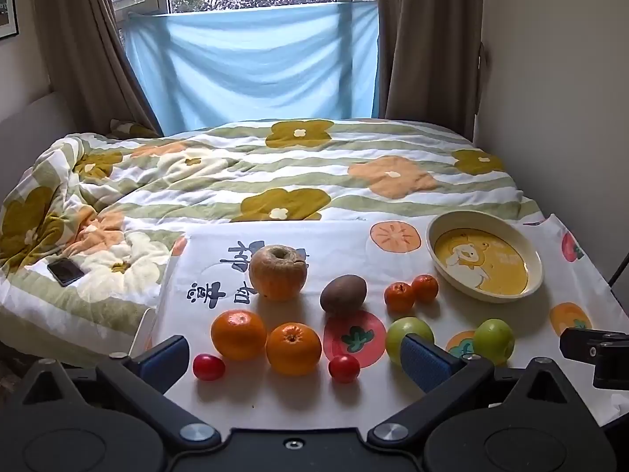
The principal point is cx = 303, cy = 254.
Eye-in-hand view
Query: Give the position of the wrinkled apple in the camera frame (x right, y up, z backward), in cm.
Result: [-1.9, -1.0, -39.2]
Query: Taking the camera as the origin, where is the brown kiwi? Express it as x, y, z in cm along x right, y up, z backward.
Result: [6.0, -3.8, -39.0]
Query: Tell me the coordinates of the phone in the camera's frame of reference, where the axes are x right, y up, z backward, in cm.
Result: [-64.9, -2.5, -77.3]
